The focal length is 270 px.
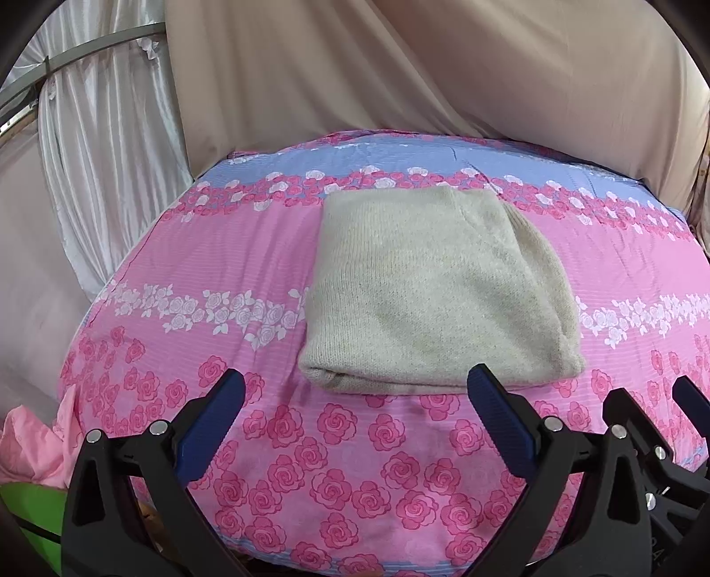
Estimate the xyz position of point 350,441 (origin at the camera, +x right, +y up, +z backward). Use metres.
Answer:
(-0.003, -0.124, -0.198)

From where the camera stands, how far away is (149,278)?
35.3cm

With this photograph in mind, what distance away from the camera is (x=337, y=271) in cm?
22.4

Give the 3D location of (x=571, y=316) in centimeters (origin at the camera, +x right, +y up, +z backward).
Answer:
(19.6, -2.5, -18.8)

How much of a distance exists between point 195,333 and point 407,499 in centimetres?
27.9

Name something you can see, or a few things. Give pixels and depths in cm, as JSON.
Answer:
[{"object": "rose-print tabletop", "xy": [355, 466], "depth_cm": 18.4}, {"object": "cream knit", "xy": [439, 289], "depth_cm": 20.8}]

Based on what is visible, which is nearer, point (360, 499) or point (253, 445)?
point (360, 499)

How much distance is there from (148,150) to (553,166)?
0.923 metres

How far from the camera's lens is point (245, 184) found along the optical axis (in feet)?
1.635

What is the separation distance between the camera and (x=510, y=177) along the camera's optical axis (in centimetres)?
43.7

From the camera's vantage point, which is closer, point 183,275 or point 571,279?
point 571,279

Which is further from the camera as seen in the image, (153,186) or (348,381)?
(153,186)

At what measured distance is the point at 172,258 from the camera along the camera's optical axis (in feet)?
1.234

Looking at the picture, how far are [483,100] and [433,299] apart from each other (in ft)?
1.854

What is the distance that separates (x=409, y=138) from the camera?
596 millimetres

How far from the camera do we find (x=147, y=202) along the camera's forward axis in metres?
0.453

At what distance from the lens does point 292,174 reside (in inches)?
19.41

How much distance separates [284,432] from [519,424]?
0.194m
